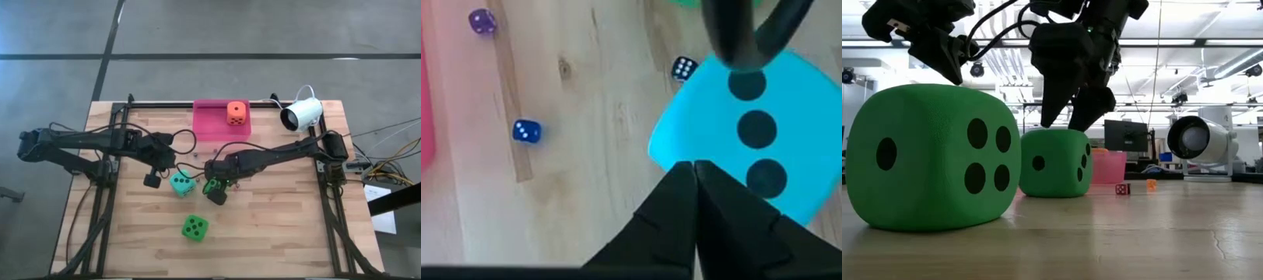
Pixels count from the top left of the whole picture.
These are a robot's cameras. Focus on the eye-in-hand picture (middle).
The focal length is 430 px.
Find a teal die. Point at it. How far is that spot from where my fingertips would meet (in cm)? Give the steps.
Where the fingertips would meet: at (695, 176), depth: about 11.0 cm
Teal die: at (759, 129), depth: about 18.6 cm
Forward = object depth - fingertip depth = 18.6 - 11.0 = 7.6 cm
Right of the fingertips: about 3.5 cm
Down from the fingertips: about -0.7 cm
Distance = sqrt(forward^2 + right^2 + down^2) = sqrt(7.6^2 + 3.5^2 + (-0.7)^2) = 8.4 cm
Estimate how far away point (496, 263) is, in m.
0.27
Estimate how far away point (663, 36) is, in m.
0.29
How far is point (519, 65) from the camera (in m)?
0.30
